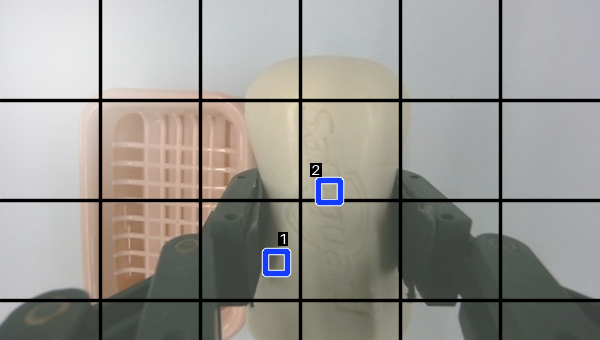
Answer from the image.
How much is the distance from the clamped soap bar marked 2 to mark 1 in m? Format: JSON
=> {"estimate_m": 0.025}
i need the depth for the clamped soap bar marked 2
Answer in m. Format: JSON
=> {"estimate_m": 0.081}
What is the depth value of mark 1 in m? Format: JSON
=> {"estimate_m": 0.087}
